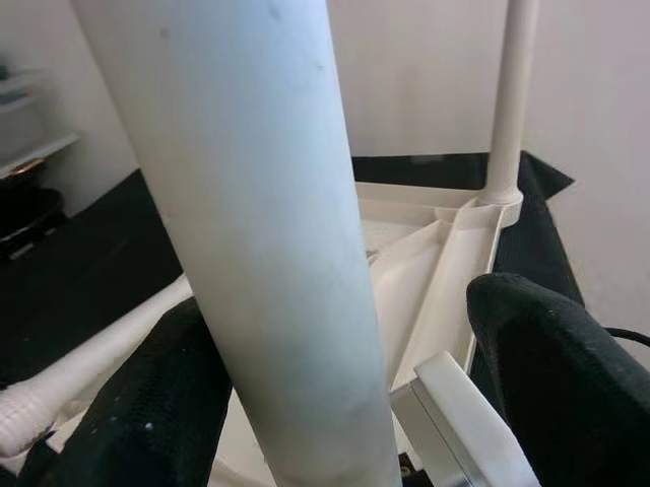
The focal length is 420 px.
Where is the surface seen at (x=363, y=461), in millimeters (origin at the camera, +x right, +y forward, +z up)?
(7, 84, -44)

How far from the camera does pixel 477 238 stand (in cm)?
47.1

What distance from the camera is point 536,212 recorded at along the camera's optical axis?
53.5cm

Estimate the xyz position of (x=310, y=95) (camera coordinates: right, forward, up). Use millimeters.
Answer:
(-2, 57, 21)

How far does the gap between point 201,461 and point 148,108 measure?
0.056m

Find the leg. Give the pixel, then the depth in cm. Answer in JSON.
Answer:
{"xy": [274, 254], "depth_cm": 6.1}

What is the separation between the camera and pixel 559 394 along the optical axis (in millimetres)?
67

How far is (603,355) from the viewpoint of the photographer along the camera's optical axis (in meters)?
0.061

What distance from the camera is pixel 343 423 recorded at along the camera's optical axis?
7.8 cm

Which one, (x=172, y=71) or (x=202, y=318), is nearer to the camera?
(x=172, y=71)

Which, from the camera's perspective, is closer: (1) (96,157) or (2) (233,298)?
(2) (233,298)

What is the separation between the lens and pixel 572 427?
6.5 centimetres

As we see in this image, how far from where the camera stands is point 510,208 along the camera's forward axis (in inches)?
19.84

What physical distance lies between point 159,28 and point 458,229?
1.583 ft

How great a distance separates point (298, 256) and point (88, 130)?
0.922 metres

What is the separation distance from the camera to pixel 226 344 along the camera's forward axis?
0.233 feet

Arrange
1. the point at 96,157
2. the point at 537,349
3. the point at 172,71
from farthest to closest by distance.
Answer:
the point at 96,157 → the point at 537,349 → the point at 172,71
